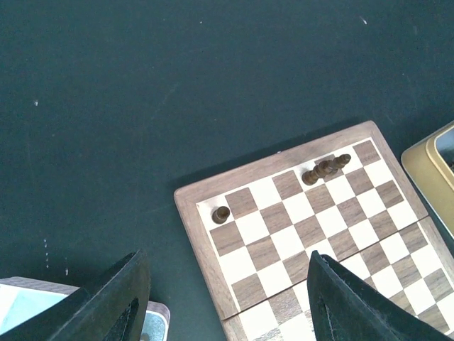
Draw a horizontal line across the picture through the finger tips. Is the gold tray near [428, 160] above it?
Yes.
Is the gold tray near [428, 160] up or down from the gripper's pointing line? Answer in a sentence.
You'd move down.
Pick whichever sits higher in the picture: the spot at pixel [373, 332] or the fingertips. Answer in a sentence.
The fingertips are higher in the picture.
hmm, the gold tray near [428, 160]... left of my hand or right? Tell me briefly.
Right, no doubt.
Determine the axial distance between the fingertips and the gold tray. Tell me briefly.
Looks like 25.9 centimeters.
